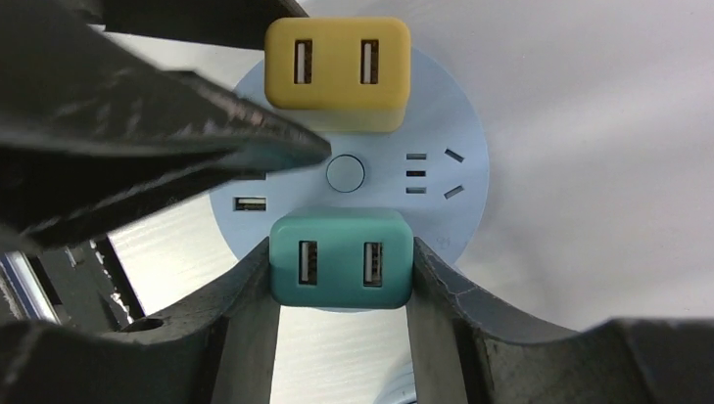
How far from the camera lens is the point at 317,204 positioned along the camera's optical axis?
0.160 metres

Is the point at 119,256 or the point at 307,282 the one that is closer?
the point at 307,282

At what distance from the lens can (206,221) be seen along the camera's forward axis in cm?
21.5

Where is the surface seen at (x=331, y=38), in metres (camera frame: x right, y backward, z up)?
(-0.007, -0.112, 0.044)

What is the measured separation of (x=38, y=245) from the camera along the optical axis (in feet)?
0.287

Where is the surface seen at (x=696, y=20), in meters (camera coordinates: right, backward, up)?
(0.130, -0.163, 0.070)

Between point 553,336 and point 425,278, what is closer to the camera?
point 553,336

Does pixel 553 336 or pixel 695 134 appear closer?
pixel 553 336

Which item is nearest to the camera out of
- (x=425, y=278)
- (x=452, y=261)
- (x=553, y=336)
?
(x=553, y=336)

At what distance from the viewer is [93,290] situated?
0.772ft

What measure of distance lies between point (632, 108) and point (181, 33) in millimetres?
172

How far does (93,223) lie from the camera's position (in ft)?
0.344

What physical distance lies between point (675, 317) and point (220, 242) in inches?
8.45

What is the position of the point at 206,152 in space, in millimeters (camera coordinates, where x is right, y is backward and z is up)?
(-33, -92, 11)

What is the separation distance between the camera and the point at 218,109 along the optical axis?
0.268 ft

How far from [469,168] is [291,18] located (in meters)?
0.083

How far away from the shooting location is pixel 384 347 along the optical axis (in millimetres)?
216

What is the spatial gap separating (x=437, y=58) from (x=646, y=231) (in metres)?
0.117

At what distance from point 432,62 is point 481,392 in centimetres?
12.4

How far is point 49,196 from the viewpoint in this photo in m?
0.085

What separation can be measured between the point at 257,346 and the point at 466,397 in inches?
2.08

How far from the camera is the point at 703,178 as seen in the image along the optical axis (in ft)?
0.576

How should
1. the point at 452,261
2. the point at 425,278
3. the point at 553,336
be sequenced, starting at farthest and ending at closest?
the point at 452,261 > the point at 425,278 > the point at 553,336
